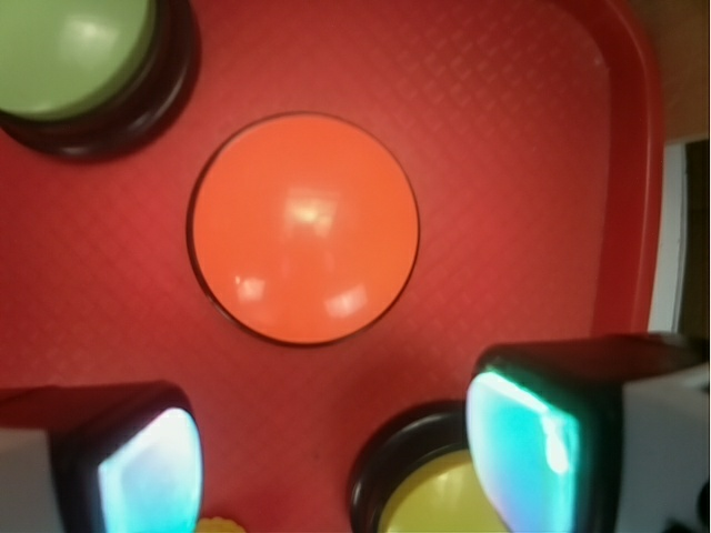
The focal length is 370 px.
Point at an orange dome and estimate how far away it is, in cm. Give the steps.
Pixel: (306, 228)
Edge pixels: (304, 114), (304, 343)
Size in pixels = 343 - 114 = 229 px
Real size ≈ 7.4 cm
Depth = focal length * real size / size in pixels = 370 * 7.4 / 229 = 12.0 cm
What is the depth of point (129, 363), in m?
0.148
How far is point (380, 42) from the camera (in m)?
0.150
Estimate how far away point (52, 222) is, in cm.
14.0
